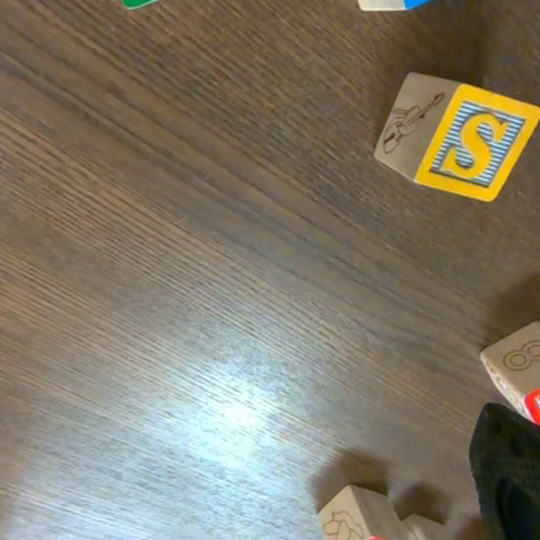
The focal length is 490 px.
- Along the direction of approach, how far does the cube at (459, 128) lie ahead of the tips in millimetres? No need to be exact. Digits only.
= 77
- Can you confirm the jaws are lined up with the cube at (459, 128) to within 50mm?
= Nope
